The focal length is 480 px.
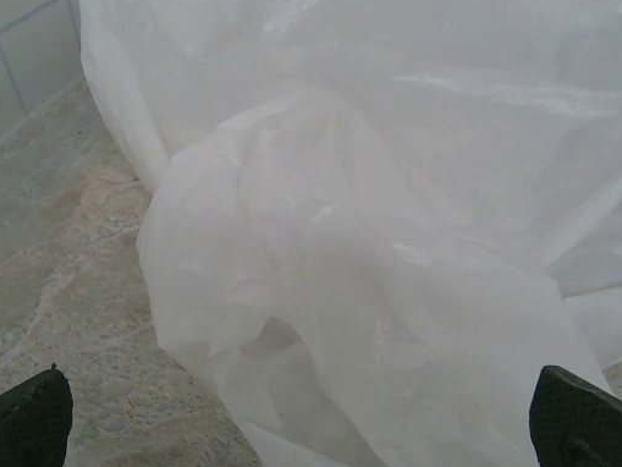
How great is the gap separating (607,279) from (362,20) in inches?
8.30

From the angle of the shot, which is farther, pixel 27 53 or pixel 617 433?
pixel 27 53

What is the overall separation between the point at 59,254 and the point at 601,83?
0.330 metres

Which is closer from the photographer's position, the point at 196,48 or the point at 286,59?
the point at 196,48

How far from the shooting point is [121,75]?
0.626 ft

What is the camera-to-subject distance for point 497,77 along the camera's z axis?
0.326 meters

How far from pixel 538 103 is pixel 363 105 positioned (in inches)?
4.34

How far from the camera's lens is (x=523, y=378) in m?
0.144

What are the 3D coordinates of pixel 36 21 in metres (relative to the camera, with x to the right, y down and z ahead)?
(-0.206, -0.159, 0.347)

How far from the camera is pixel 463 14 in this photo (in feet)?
1.075

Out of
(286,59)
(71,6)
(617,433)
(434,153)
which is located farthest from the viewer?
(71,6)

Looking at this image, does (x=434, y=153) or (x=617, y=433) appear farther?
(x=434, y=153)

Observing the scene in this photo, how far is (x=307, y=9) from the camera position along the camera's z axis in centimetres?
29.3

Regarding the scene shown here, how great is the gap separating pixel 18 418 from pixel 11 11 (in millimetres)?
349

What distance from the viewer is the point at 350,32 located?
314 mm

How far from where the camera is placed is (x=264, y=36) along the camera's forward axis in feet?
0.960

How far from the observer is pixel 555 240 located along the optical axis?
0.218 m

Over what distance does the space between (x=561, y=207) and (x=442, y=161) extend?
62mm

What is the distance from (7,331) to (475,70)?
0.315 m

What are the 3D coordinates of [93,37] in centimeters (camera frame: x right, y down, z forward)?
(-9.0, -8.1, 19.4)

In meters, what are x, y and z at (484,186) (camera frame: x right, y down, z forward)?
(0.088, -0.024, 0.246)

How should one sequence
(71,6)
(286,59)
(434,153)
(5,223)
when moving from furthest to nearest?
(71,6) > (286,59) > (434,153) > (5,223)

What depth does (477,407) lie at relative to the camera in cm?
14.3
